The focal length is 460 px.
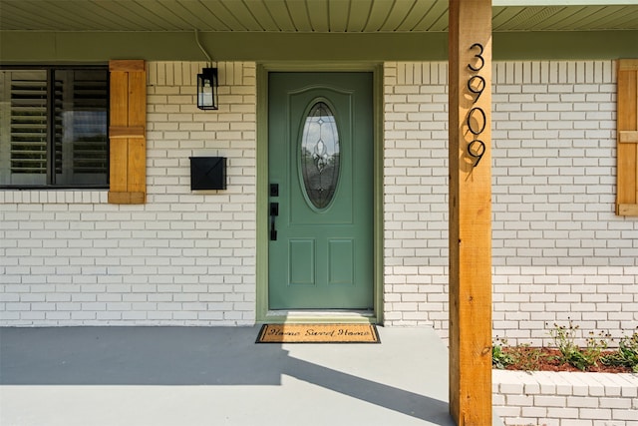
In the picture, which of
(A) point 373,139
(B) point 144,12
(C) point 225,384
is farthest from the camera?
(A) point 373,139

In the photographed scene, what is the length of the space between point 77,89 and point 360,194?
8.19 ft

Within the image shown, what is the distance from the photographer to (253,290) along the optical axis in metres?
3.76

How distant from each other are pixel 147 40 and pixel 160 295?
206 centimetres

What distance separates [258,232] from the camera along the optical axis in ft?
12.4

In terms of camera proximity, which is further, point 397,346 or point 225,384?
point 397,346

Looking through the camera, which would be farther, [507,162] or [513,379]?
[507,162]

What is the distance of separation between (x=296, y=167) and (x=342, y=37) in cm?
110

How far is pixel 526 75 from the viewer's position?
3734mm

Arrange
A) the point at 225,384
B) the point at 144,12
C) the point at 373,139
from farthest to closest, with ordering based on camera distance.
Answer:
the point at 373,139 > the point at 144,12 > the point at 225,384

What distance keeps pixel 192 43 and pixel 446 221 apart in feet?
8.19

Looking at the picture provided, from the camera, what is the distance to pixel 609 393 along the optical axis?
119 inches

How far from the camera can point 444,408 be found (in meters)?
2.43

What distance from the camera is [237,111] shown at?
373 cm

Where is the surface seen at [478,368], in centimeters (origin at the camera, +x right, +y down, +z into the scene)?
(76, 75, 221)

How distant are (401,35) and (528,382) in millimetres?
2716

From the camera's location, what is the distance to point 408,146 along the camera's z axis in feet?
12.2

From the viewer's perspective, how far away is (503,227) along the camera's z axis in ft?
12.3

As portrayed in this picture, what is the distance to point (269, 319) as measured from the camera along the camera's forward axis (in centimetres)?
381

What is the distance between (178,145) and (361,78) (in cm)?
161

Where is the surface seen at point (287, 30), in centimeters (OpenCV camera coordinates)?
(-25, -144, 364)

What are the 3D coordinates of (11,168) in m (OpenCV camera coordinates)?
(-2.54, -0.37, 3.81)

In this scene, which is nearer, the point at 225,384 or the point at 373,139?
the point at 225,384
